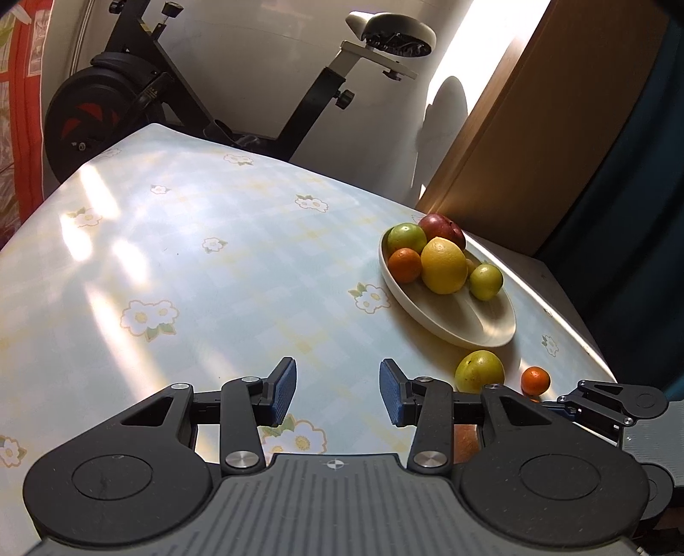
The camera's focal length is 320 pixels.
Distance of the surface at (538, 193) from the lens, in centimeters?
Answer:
54.7 cm
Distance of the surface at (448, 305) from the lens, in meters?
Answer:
0.352 m
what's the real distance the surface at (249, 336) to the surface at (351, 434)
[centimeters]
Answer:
10.4 cm
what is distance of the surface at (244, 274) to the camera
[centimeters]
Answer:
27.2 cm
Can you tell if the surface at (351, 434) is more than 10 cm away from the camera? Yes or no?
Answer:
Yes
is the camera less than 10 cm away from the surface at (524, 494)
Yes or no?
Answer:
Yes
